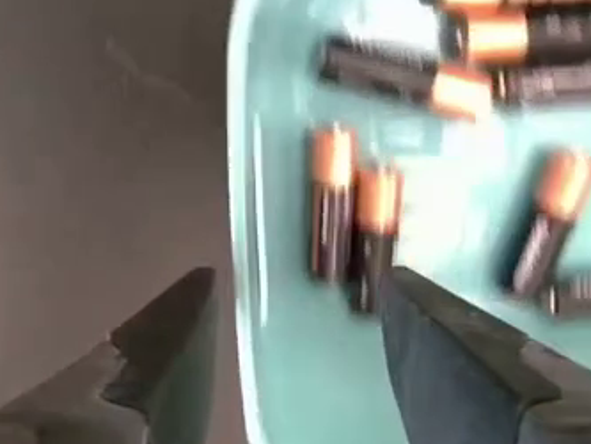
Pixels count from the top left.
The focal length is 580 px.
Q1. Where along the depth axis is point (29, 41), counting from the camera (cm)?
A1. 16.2 centimetres

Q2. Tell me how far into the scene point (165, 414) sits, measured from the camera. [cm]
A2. 6.6 centimetres

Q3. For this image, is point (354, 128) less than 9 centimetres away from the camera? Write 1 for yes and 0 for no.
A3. 0

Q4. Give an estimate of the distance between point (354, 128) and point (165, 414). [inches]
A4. 4.8 inches

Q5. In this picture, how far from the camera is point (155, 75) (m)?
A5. 0.169 metres

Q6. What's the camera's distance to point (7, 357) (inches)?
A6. 7.8 inches

